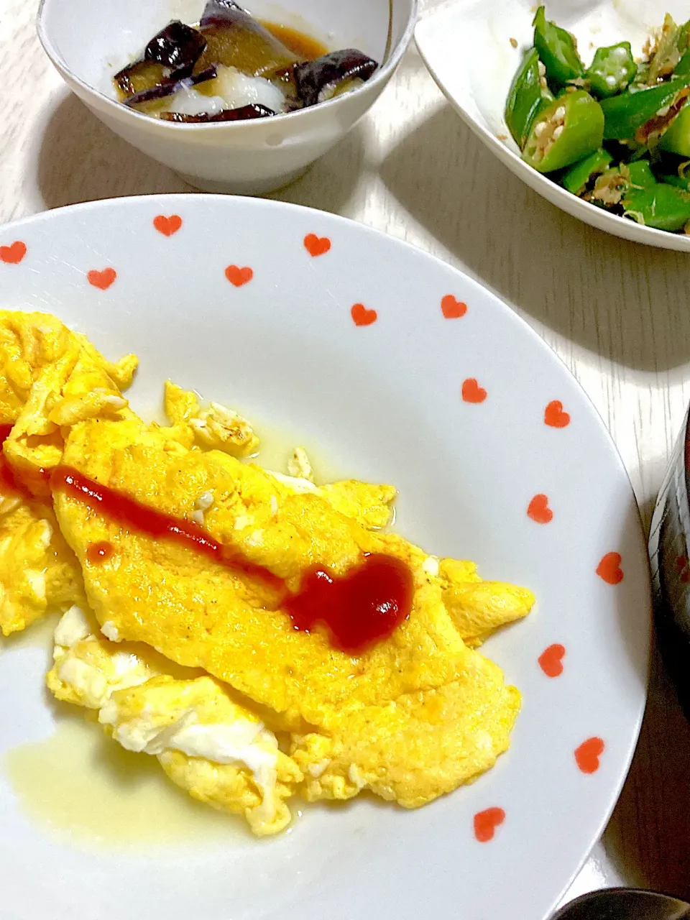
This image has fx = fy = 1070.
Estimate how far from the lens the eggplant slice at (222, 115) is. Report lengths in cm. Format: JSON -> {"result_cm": 33.2}
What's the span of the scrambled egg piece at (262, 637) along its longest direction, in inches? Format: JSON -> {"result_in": 5.7}
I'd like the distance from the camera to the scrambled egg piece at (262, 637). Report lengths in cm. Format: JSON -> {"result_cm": 29.9}
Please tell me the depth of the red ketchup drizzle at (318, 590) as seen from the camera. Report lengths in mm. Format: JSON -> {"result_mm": 302}
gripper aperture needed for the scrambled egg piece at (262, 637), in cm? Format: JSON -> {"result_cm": 5.7}
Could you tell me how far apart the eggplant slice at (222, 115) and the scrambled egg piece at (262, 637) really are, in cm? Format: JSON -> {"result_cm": 16.0}
